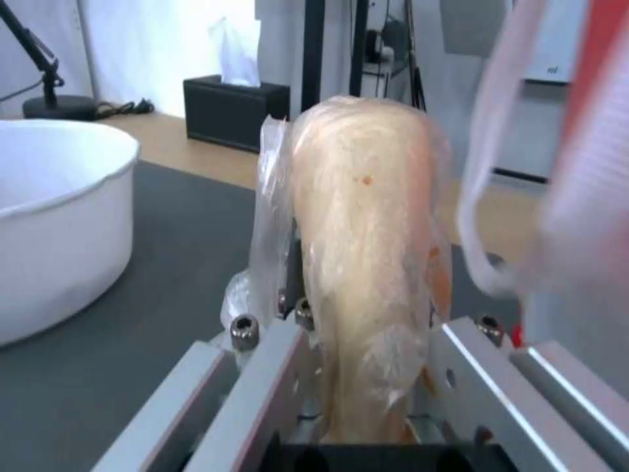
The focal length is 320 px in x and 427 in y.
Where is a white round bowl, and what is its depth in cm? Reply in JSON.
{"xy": [66, 171], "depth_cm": 38.6}
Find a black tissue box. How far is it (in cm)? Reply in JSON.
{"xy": [226, 113], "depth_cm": 67.0}
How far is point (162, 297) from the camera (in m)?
0.326
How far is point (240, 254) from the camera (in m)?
0.392
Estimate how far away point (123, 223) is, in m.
0.322
